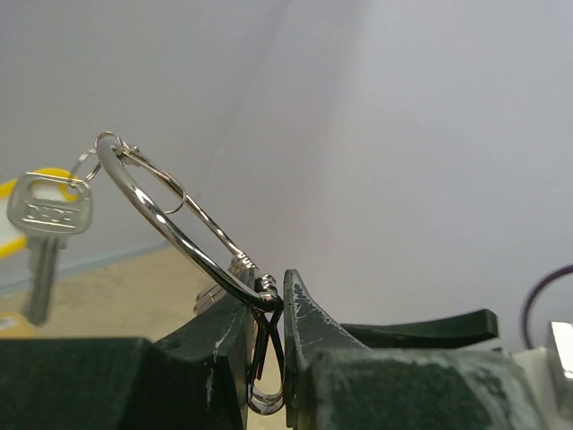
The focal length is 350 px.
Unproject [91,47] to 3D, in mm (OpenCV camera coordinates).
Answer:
(-298, -255, 515)

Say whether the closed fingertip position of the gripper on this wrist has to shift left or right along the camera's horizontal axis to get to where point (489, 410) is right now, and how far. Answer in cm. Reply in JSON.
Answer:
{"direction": "right", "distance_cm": 2.6}

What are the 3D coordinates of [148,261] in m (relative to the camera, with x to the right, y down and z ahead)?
(-0.350, 0.105, 0.849)

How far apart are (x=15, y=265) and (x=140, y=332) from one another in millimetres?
255

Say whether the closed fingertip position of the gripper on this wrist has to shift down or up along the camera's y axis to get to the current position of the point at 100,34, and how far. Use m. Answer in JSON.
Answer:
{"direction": "up", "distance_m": 0.298}

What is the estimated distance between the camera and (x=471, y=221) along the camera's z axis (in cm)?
66.1

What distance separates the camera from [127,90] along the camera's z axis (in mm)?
608

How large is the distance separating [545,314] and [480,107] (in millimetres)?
395

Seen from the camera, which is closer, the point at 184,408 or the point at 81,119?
the point at 184,408

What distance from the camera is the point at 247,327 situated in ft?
0.320

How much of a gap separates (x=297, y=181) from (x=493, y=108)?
0.416m

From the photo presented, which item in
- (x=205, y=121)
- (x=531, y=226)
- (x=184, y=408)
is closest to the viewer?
(x=184, y=408)

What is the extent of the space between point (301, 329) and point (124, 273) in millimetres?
795

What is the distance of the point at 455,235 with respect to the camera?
2.220 ft

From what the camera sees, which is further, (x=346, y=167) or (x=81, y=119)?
(x=346, y=167)

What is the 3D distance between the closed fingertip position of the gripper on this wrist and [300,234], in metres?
0.685

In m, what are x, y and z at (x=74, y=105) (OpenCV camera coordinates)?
(-0.343, -0.179, 0.546)

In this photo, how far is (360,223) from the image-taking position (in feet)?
2.500

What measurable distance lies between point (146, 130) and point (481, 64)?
644 millimetres

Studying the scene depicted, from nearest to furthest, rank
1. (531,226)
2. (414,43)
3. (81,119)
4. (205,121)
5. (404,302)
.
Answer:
(81,119)
(531,226)
(414,43)
(404,302)
(205,121)

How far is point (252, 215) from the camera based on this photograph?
0.887m

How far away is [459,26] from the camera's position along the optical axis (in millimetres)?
626

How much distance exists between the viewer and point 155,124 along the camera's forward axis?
704 mm

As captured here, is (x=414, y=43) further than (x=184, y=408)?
Yes

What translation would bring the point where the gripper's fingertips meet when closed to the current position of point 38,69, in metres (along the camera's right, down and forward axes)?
(-0.341, -0.230, 0.327)

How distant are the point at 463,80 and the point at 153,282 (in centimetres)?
77.0

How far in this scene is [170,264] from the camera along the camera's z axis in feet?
2.892
